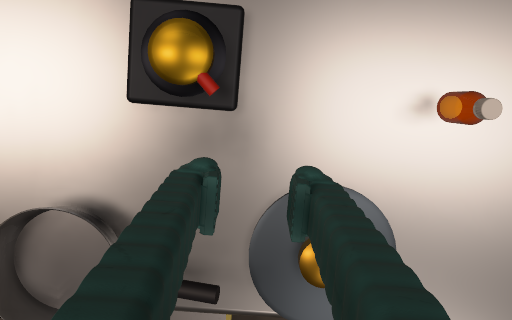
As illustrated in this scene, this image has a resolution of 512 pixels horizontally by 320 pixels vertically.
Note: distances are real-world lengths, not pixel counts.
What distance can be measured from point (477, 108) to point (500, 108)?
22 millimetres

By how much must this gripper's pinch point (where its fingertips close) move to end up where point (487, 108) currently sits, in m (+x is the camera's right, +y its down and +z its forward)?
(0.252, -0.082, 0.170)

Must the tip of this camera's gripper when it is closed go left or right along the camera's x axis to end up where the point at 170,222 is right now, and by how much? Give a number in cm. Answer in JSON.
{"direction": "left", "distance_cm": 3.4}

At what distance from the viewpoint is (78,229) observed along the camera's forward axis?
575 millimetres

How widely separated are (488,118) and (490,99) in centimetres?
2.0

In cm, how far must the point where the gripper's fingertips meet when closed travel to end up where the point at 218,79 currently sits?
27.2

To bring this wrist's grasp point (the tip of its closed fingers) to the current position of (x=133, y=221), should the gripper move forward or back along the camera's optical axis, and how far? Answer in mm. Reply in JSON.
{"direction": "back", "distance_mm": 127}

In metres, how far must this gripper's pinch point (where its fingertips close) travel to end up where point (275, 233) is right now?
0.286

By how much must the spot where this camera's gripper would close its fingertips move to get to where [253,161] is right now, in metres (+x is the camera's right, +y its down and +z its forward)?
(-0.002, -0.024, 0.270)

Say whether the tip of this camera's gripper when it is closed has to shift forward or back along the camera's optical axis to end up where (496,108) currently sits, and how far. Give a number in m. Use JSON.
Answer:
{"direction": "forward", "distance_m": 0.170}

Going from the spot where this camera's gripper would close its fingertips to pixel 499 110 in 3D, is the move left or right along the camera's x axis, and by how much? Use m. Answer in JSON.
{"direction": "right", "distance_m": 0.265}

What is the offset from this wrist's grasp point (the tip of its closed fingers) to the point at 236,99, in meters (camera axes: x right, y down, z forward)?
(-0.023, -0.102, 0.244)

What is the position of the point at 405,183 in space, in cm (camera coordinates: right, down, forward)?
(19.9, 3.1, 58.1)

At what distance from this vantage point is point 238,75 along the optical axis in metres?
0.542

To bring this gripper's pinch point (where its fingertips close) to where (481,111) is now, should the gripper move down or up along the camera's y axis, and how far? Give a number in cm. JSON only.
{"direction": "up", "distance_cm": 7.9}

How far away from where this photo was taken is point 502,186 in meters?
0.584

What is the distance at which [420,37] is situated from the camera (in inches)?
21.82

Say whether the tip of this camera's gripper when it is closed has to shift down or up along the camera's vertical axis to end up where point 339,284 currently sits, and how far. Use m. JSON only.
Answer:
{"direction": "down", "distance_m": 0.020}

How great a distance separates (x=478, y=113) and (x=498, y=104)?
0.021 meters

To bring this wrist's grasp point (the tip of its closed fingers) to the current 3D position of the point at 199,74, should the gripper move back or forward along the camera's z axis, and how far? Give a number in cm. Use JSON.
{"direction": "forward", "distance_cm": 20.3}
